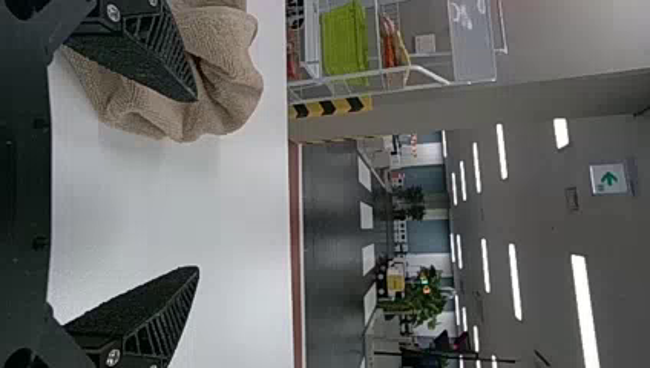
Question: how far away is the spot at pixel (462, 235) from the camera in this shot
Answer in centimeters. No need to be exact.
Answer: Approx. 914 centimeters

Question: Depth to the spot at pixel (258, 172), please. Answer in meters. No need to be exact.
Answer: Approx. 0.49 meters

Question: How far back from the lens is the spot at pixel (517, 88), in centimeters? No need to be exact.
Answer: Approx. 203 centimeters

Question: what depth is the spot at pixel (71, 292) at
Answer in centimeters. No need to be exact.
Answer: Approx. 21 centimeters

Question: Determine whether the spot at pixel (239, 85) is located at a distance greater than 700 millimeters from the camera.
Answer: No

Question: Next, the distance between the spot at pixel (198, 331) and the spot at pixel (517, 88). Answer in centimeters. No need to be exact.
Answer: Approx. 225 centimeters

